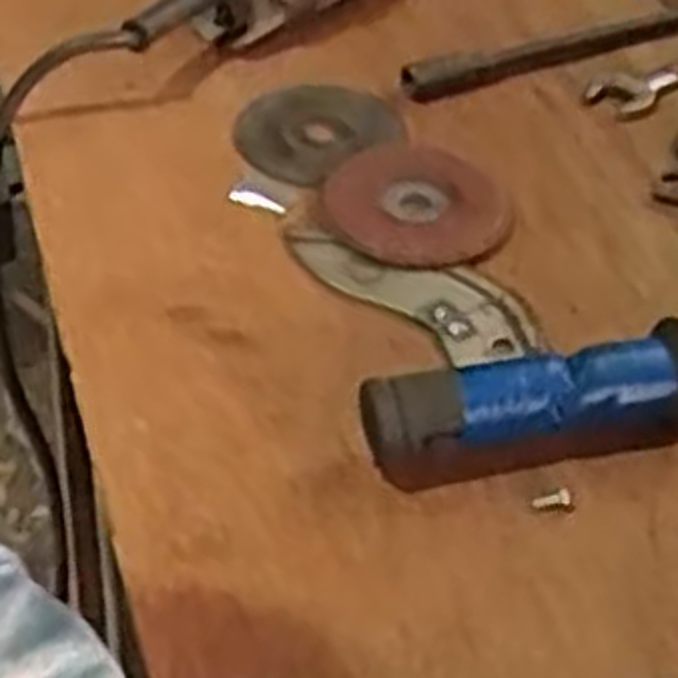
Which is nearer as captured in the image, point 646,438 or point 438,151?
point 646,438

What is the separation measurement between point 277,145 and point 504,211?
0.398ft

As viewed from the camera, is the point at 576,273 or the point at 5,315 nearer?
the point at 576,273

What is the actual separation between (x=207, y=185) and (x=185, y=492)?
19.7cm

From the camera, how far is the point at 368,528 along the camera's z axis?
51.7 centimetres

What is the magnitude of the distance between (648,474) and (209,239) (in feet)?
0.75

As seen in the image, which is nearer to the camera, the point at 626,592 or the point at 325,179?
the point at 626,592

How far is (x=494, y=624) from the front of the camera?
1.594ft

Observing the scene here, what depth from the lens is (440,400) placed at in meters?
0.52

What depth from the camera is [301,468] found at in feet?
1.77

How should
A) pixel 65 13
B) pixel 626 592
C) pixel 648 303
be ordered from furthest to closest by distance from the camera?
pixel 65 13 → pixel 648 303 → pixel 626 592

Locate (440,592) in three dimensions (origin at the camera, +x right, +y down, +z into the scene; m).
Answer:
(0.036, 0.091, 0.494)

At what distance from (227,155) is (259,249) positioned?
0.233 feet

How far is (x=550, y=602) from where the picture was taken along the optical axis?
0.50 m

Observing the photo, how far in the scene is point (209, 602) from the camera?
19.30 inches

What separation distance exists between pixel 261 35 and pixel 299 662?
385 mm

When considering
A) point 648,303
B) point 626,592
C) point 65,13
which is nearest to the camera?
point 626,592

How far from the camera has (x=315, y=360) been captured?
582 mm

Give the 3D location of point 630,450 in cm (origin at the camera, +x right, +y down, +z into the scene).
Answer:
(11.5, 4.4, 54.6)

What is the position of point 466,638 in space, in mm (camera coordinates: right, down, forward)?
(44, 105, 480)

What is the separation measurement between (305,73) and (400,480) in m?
0.30

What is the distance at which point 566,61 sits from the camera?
75.0 centimetres

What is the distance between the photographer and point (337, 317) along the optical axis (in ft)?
1.98
